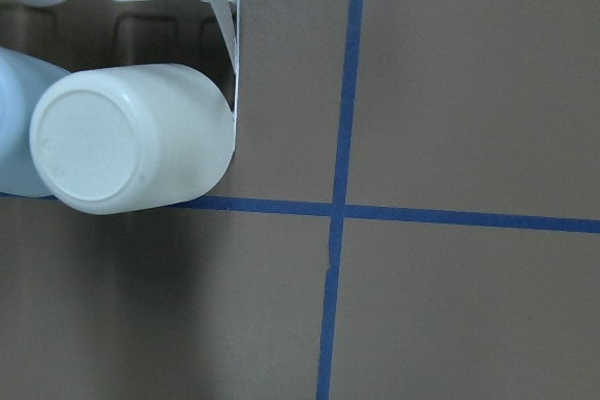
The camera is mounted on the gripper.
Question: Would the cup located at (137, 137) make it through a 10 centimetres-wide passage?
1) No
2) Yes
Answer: 2

